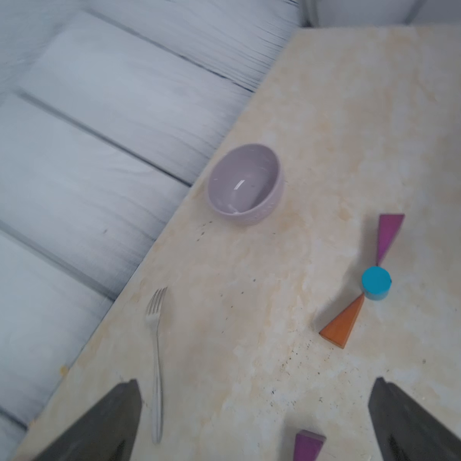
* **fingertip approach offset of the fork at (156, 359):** 18 centimetres.
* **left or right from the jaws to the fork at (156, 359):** Left.
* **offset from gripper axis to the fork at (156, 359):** Left: 12 centimetres / down: 20 centimetres.
